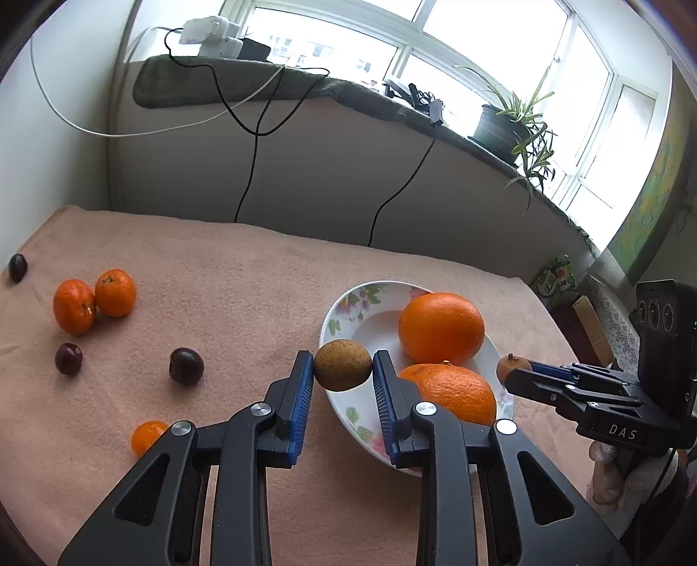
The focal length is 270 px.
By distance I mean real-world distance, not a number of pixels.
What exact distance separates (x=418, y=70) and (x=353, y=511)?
1.38 metres

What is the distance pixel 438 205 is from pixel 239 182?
0.36 metres

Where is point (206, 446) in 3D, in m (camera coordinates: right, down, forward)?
(-0.041, 0.047, 0.063)

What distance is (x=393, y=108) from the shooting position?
34.2cm

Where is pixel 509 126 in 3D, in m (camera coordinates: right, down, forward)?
(0.355, -0.347, 0.410)

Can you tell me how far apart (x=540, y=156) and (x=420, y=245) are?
1.040 feet

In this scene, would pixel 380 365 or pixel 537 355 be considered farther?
pixel 537 355

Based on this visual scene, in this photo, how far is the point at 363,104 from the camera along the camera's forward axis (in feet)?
1.08

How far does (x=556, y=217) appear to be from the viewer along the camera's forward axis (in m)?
0.57

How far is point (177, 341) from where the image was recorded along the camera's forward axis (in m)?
0.16

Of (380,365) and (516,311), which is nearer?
(380,365)

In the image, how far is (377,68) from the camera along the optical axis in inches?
34.14

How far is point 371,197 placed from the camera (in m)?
0.44

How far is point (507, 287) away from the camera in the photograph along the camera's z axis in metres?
0.43

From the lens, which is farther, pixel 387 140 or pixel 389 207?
pixel 389 207

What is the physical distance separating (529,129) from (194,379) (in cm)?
63.9

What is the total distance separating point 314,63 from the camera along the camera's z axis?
0.82 metres

